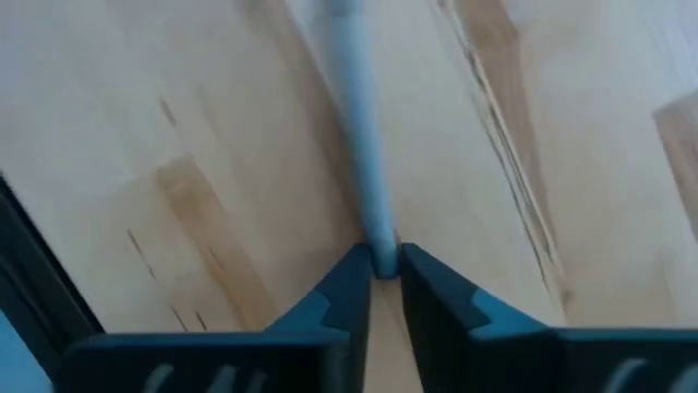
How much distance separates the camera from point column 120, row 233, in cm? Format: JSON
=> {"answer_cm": 9.9}
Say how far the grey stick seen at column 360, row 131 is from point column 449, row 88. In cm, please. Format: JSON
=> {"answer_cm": 2.9}
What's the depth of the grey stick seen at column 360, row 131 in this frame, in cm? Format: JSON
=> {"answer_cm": 9.7}
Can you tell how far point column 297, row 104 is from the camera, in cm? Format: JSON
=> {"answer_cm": 9.6}
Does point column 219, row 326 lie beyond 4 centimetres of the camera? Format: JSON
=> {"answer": true}
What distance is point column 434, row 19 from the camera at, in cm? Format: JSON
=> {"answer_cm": 9.8}
